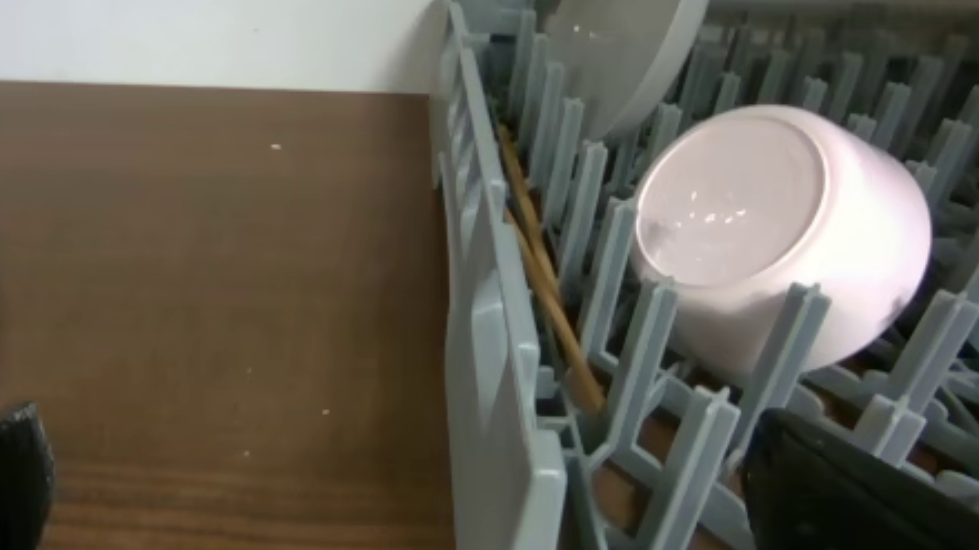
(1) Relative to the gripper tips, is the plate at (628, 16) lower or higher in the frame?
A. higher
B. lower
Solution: A
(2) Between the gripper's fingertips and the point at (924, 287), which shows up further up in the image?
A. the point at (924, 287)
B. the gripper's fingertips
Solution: A
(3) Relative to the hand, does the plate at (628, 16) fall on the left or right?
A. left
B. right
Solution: B
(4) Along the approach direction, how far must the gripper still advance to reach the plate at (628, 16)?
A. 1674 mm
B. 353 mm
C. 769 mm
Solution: B
